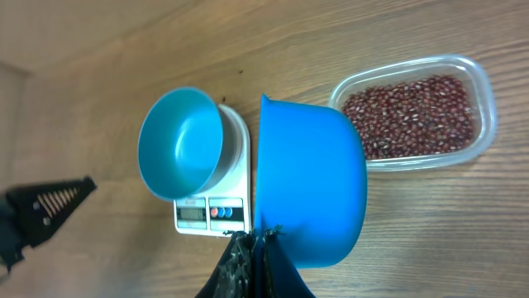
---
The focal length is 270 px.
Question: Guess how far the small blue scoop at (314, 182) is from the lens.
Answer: 9.9 centimeters

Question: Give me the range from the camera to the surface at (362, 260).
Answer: 34.9 centimeters

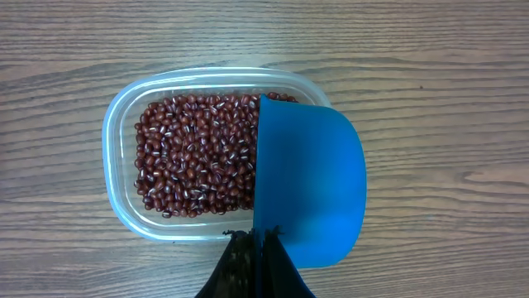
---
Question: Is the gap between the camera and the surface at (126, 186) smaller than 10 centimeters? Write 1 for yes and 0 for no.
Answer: 0

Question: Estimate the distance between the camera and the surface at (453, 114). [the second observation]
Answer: 27.3 centimeters

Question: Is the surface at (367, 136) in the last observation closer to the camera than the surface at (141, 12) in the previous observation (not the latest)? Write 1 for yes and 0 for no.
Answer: 1

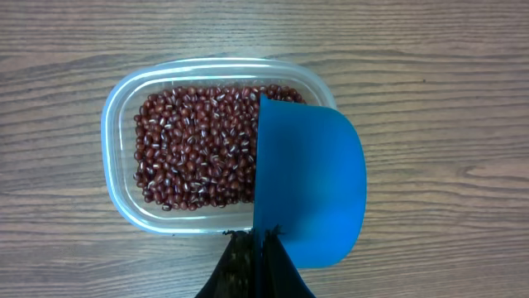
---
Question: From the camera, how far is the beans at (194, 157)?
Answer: 20.2 centimeters

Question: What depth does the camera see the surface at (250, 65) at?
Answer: 17.8 centimeters

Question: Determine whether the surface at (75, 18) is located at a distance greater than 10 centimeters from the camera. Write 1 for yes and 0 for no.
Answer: 1

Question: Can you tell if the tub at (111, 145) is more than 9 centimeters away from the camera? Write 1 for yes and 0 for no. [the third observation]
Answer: 1

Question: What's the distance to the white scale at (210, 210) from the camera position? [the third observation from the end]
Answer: 44.7 centimeters

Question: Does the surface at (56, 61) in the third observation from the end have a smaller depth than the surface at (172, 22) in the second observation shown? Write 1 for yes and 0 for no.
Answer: 0

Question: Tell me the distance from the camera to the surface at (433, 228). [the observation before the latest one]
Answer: 28.1 centimeters

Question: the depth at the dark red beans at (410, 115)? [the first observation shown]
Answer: 30.7 centimeters

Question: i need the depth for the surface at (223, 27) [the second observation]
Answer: 24.5 centimeters

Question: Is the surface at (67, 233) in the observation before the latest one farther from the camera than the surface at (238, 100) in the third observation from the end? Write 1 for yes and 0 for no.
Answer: 0

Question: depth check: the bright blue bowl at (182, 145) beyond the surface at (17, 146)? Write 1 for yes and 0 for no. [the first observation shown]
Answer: 0

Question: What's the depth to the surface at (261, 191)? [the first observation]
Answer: 9.5 centimeters

